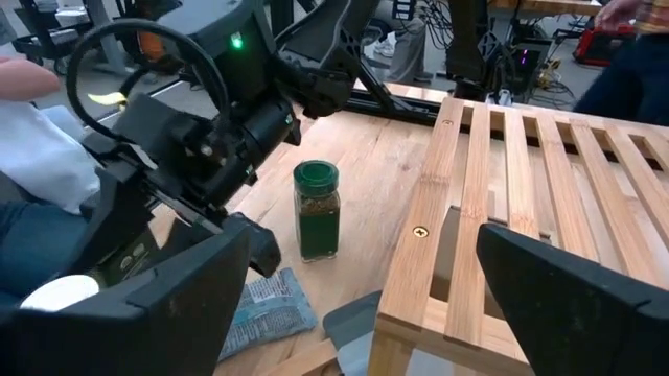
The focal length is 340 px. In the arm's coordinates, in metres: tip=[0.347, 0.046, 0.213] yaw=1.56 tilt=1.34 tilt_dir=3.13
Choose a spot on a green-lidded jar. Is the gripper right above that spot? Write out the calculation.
Green-lidded jar: at (315, 172)
Spot straight below the gripper: (354, 335)
Gap right in the image: about -0.025 m
Gap up in the image: about 0.205 m
Image right, in the arm's axes = (cos(yaw), sin(yaw)) = (cos(1.56), sin(1.56)) = (0.011, 1.000)
Image up, in the arm's axes = (-sin(yaw), cos(yaw)) = (-1.000, 0.011)
Move = gap right * image right + gap up * image up = -0.025 * (0.011, 1.000) + 0.205 * (-1.000, 0.011) = (-0.205, -0.023) m
New position = tip + move = (0.347, 0.046) + (-0.205, -0.023) = (0.142, 0.023) m
Distance to move = sqrt((-0.205)^2 + (-0.023)^2) = 0.206 m
Lined up (within 0.02 m)? 0.206 >= 0.02, so no
